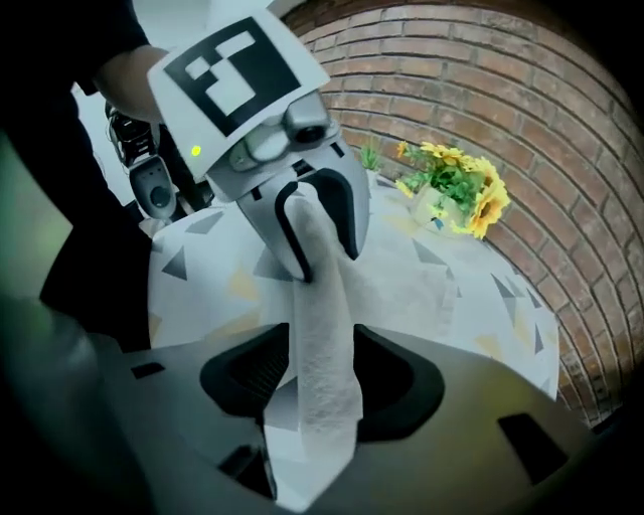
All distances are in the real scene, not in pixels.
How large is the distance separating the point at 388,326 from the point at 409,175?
40.1cm

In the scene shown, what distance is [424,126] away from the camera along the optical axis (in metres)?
0.261

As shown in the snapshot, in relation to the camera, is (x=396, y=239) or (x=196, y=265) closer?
(x=196, y=265)

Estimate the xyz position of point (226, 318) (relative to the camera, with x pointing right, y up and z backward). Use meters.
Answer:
(-0.106, -0.070, -0.144)

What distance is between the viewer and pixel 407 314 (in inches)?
6.34

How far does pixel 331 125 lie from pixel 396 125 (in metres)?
0.389

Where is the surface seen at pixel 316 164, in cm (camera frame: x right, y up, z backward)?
(-0.5, 6.8, -10.4)

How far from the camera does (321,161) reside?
0.105 meters

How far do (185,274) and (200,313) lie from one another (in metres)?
0.073

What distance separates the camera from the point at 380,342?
66 millimetres

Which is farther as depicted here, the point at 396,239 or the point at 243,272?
the point at 396,239

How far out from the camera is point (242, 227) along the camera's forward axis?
0.241 m

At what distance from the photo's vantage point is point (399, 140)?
327mm

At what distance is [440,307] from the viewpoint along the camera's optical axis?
16.7cm

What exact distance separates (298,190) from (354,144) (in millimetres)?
288

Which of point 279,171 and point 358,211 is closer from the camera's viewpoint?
point 279,171

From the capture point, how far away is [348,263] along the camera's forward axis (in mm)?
206
